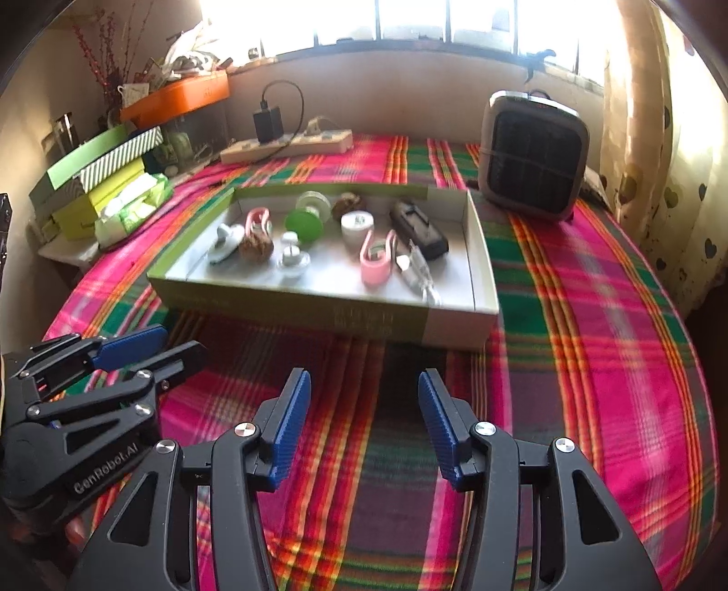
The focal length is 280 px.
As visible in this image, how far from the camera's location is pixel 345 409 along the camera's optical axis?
0.455ft

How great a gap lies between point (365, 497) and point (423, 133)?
60.1 centimetres

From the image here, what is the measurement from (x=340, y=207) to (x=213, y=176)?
339mm

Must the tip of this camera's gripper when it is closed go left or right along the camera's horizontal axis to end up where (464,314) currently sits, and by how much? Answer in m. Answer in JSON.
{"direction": "right", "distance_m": 0.050}

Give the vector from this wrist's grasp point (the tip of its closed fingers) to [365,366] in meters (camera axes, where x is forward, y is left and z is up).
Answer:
(0.027, -0.001, 0.002)

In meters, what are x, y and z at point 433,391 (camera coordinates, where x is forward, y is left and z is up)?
(0.099, -0.027, -0.033)

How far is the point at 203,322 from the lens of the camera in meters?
0.183

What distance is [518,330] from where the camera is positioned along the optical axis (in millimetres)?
165

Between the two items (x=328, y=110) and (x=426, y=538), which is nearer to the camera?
(x=426, y=538)

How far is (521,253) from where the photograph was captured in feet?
0.716

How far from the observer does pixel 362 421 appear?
0.134 metres

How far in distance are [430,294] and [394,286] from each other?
27 millimetres

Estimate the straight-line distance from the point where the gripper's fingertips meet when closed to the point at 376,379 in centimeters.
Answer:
2.2

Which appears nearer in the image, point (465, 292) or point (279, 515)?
point (279, 515)

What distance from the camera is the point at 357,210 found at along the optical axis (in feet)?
0.771

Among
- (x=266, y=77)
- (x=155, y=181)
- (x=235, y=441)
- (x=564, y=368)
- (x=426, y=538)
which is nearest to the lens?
(x=235, y=441)

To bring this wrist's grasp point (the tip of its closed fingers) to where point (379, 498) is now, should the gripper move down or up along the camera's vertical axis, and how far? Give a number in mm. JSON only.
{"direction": "down", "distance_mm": 53}

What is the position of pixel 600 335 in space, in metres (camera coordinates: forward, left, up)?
(0.154, -0.180, -0.023)

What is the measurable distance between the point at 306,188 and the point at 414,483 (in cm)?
25.4

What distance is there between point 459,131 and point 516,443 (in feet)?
1.903

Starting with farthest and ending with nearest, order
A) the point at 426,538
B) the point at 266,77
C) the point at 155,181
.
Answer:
the point at 266,77 → the point at 155,181 → the point at 426,538

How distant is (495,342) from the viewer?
0.525 ft

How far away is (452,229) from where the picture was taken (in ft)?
0.786

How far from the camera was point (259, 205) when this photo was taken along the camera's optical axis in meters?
0.273

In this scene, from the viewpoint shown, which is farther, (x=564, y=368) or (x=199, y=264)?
(x=199, y=264)

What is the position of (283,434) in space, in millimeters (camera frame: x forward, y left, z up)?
(77, 24, -40)

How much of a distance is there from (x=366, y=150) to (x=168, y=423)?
0.460 metres
